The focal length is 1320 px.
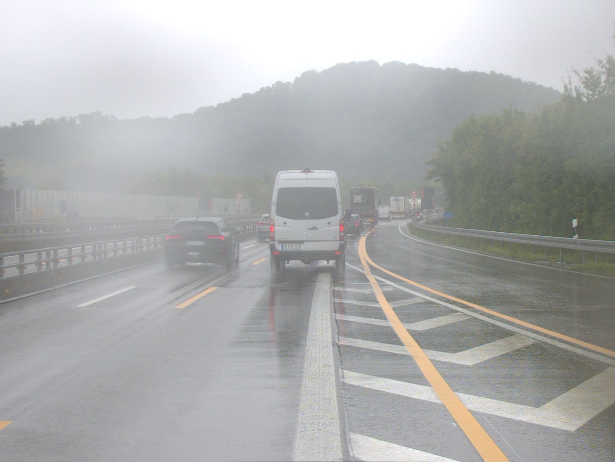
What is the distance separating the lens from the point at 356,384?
38.5 feet

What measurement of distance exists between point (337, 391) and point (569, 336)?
5859mm

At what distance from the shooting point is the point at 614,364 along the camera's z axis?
1338 centimetres

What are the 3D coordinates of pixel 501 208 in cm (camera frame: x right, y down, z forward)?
(1113, -131, 7560)

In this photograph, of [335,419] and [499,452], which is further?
[335,419]

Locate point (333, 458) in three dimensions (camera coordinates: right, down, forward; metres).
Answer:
(0.16, 1.41, 8.21)

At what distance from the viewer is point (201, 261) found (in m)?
34.8

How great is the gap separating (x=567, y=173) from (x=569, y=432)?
4820 centimetres

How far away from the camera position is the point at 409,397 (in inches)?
435

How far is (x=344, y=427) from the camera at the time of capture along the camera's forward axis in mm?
9432

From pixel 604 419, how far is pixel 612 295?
1747 centimetres

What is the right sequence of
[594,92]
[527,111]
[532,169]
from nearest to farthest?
[594,92] → [532,169] → [527,111]

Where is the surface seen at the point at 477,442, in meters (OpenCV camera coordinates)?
(1.14, 1.41, 8.83)

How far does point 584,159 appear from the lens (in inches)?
1960

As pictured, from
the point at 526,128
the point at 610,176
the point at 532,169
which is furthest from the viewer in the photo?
the point at 526,128

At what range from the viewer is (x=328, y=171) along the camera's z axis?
3344 cm

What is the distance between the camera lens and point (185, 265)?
3490cm

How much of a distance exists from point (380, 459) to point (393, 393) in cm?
317

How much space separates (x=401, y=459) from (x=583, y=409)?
2382 mm

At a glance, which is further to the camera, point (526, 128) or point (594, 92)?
point (526, 128)

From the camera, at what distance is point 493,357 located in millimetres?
14103

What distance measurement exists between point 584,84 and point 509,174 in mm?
18210

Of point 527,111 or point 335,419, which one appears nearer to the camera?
point 335,419
